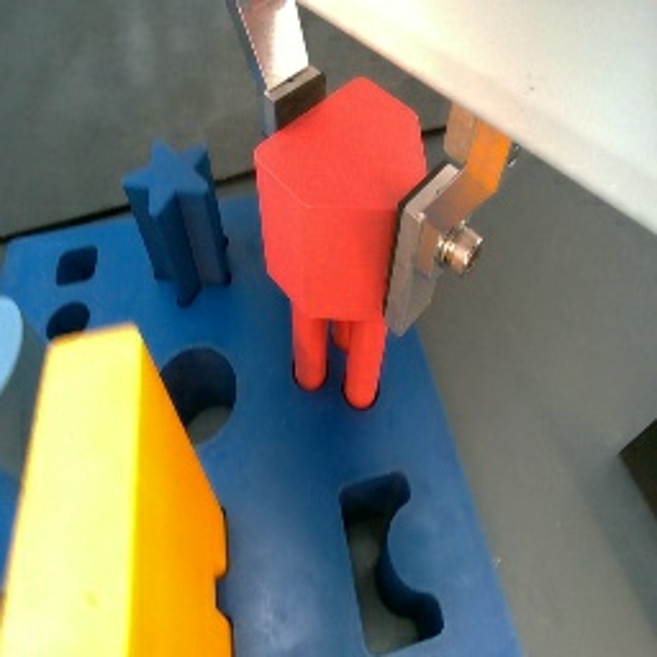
Q: Estimate the real-world distance between the spot at pixel (535,496) and the spot at pixel (291,57).
A: I get 213 millimeters.
Q: Does the spot at pixel (168,342) lie farther from the camera than the spot at pixel (119,91)? Return a boolean.
A: False
Q: What is the depth value of the spot at pixel (429,152)?
A: Looks like 370 millimeters.
